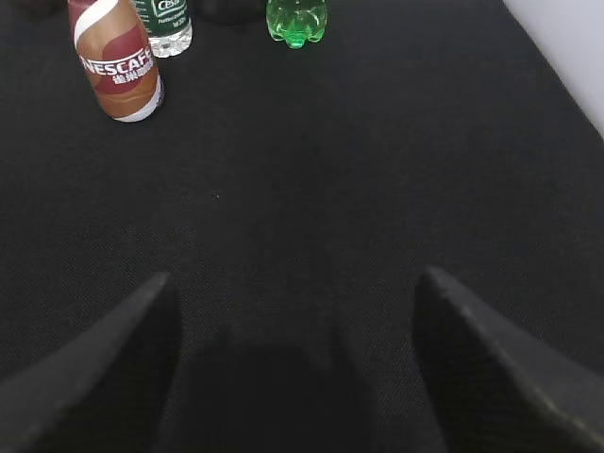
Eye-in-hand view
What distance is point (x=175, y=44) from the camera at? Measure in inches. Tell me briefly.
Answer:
16.1 inches.
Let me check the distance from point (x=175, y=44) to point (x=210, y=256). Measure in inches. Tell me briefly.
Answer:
Just about 8.5 inches.
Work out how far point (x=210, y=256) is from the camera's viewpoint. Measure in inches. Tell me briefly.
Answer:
About 11.6 inches from the camera.
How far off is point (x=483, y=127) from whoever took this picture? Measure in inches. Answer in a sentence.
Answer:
I'd estimate 14.9 inches.
